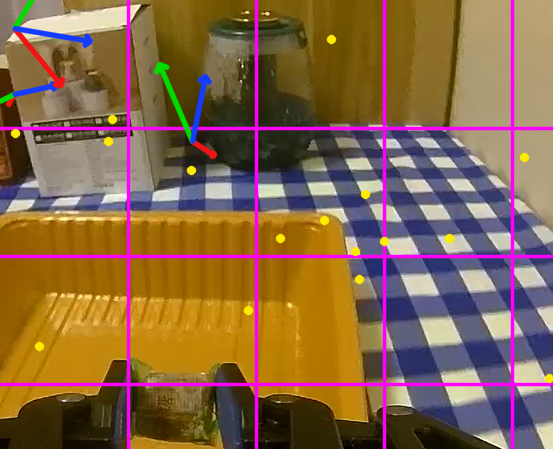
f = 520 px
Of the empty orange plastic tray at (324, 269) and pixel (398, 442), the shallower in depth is pixel (398, 442).
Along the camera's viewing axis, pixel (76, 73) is 477mm out.
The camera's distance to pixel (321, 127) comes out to 697mm.
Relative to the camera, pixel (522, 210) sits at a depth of 533mm.
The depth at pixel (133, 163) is 538mm.
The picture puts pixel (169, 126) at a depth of 669mm.
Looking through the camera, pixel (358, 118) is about 712mm away.
